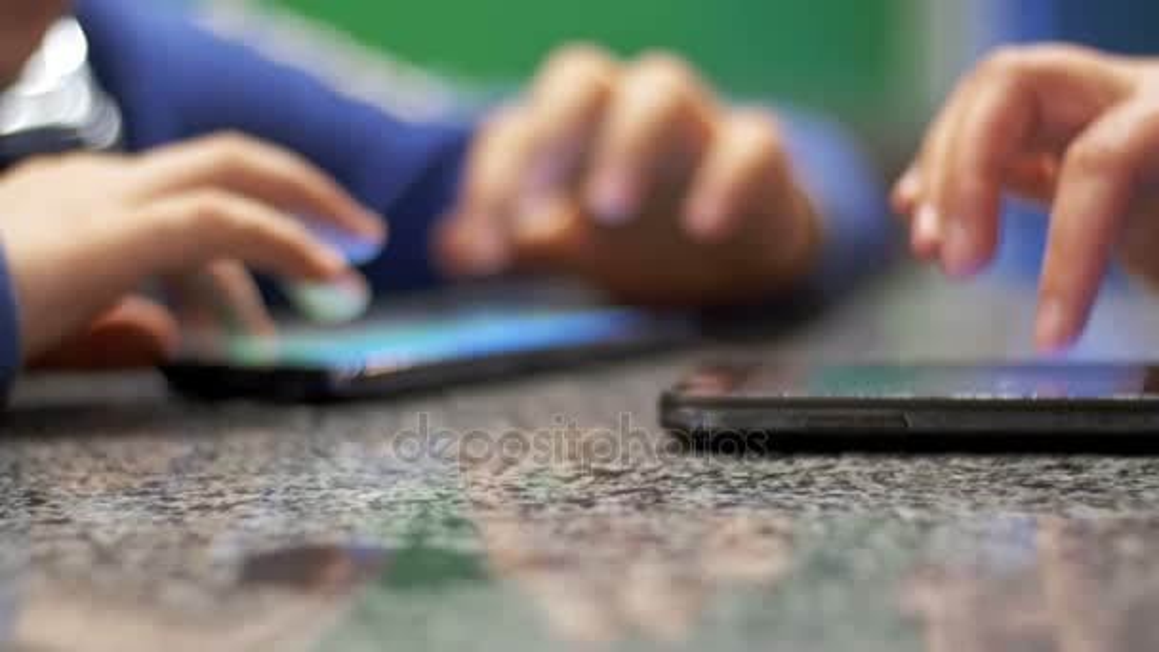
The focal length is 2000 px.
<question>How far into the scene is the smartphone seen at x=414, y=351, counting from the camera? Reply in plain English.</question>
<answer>The camera is 0.479 meters from the smartphone seen at x=414, y=351.</answer>
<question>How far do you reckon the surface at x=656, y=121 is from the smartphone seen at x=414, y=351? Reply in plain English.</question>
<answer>Close to 0.165 meters.</answer>
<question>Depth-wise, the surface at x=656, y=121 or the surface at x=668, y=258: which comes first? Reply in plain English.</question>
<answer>The nearer one is the surface at x=656, y=121.</answer>
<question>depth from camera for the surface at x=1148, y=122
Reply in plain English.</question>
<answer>Maybe 0.395 meters.</answer>
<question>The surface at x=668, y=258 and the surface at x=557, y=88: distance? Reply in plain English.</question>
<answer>Somewhere around 0.104 meters.</answer>
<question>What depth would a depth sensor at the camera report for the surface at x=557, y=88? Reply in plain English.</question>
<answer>It's roughly 0.633 meters from the lens.</answer>
